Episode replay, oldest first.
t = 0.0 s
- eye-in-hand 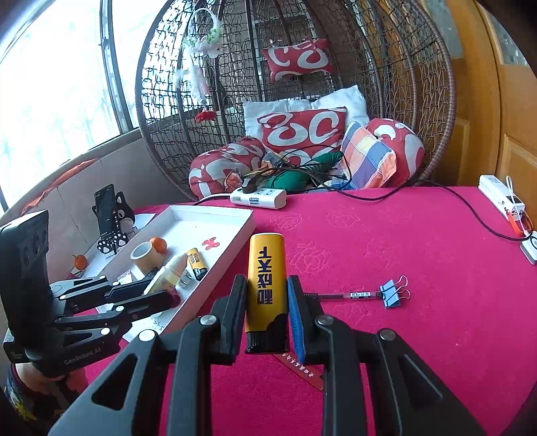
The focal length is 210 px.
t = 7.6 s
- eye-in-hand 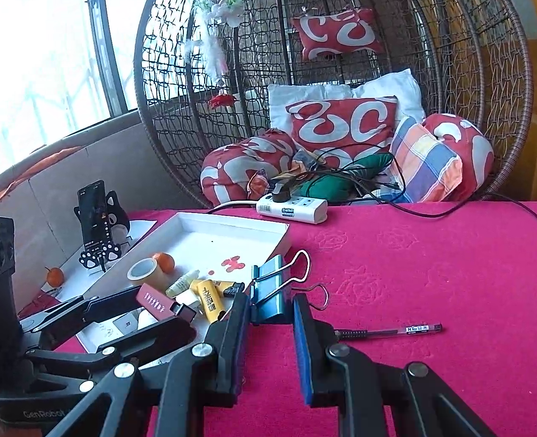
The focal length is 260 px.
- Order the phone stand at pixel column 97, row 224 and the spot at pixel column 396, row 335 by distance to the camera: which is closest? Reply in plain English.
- The spot at pixel column 396, row 335 is closer.
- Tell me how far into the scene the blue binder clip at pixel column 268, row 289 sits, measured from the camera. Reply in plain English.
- Depth: 122 mm.
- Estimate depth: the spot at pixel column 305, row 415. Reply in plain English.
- The depth is 182 mm.
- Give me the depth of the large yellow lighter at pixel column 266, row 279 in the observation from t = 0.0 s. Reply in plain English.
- The depth is 121 mm.
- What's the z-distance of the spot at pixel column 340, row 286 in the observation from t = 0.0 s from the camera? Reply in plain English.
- Looks like 257 mm.
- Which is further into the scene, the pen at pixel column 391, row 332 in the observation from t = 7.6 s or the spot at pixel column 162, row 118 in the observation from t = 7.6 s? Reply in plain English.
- The spot at pixel column 162, row 118 in the observation from t = 7.6 s, I'd say.
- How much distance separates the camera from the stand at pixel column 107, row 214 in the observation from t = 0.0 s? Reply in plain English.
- About 437 mm.
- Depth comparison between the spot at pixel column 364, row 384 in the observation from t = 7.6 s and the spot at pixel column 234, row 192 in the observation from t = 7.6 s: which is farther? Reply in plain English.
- The spot at pixel column 234, row 192 in the observation from t = 7.6 s, I'd say.
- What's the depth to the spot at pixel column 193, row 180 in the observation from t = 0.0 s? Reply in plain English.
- 584 mm from the camera.
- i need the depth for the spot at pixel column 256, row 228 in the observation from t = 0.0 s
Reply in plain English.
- Roughly 411 mm.
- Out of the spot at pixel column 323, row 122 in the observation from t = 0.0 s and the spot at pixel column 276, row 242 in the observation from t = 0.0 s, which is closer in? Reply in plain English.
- Going with the spot at pixel column 276, row 242 in the observation from t = 0.0 s.
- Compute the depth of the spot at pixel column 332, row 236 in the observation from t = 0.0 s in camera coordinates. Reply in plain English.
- 339 mm from the camera.
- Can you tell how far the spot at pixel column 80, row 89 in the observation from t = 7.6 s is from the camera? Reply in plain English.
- It's roughly 688 mm from the lens.
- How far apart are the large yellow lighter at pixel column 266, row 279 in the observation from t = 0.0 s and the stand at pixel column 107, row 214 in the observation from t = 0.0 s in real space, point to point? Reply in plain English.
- That's roughly 535 mm.
